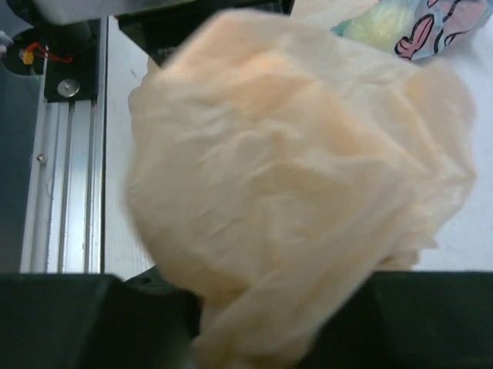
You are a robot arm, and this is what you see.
Q1. Would a gripper entering from the right border of the photo reach the plastic bag at (413,30) sooner than one entering from the left border?
A1. yes

Q2. Which side of centre, right or left, is the only one the yellow pepper-shaped fake fruit at (387,22) is present in?
A2. right

